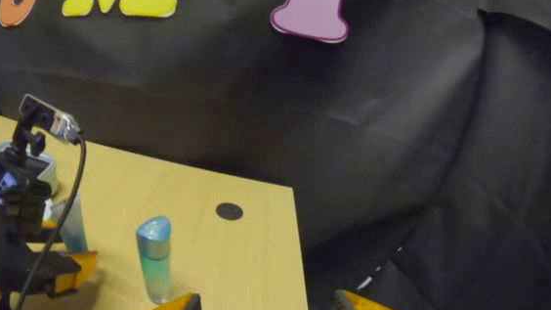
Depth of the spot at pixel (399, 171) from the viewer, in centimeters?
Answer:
about 81.7 centimeters
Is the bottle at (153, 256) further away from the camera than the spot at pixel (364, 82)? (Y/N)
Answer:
N
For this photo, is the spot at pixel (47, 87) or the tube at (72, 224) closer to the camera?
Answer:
the tube at (72, 224)
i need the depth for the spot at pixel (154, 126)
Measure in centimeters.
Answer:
about 73.1 centimeters
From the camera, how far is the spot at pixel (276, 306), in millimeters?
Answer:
about 439 millimeters
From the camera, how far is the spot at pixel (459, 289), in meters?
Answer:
about 0.708 meters
